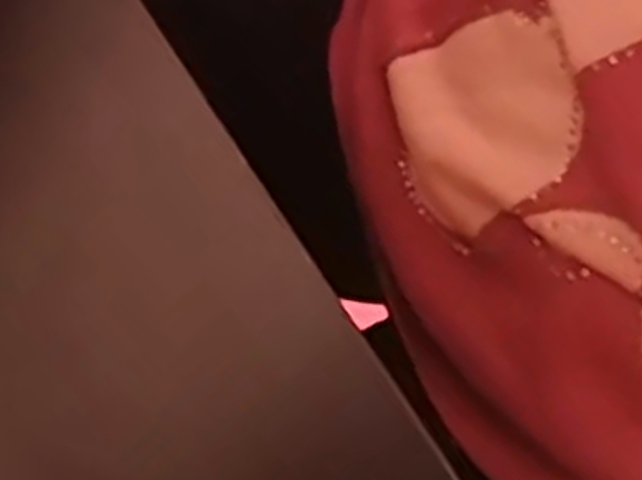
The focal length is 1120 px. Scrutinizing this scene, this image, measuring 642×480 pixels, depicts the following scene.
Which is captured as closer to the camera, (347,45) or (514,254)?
(514,254)

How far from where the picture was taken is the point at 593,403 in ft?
0.974

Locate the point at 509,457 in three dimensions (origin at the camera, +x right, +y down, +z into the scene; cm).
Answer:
(5.1, 6.0, 31.3)

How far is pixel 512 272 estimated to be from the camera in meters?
0.309

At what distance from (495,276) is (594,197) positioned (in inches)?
1.46

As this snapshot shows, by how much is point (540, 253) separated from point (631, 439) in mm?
53

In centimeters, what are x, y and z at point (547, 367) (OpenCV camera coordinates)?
(6.0, 3.4, 30.4)

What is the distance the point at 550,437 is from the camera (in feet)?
1.002

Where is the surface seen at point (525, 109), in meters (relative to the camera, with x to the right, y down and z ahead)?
(0.054, -0.035, 0.303)

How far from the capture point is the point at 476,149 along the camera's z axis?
12.27 inches

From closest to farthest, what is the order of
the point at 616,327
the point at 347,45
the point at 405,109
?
the point at 616,327, the point at 405,109, the point at 347,45

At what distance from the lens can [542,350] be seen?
0.304 meters

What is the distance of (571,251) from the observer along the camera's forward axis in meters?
0.291

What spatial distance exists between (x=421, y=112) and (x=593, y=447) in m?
0.105

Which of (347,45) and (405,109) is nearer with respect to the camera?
(405,109)

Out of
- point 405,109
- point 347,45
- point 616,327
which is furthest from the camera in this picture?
point 347,45

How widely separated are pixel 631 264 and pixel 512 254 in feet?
0.118

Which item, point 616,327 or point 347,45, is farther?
point 347,45

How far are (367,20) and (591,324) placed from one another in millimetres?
134

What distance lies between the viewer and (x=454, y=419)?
12.67 inches

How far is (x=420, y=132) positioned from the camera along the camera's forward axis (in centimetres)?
32.7

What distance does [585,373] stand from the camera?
29.7 centimetres
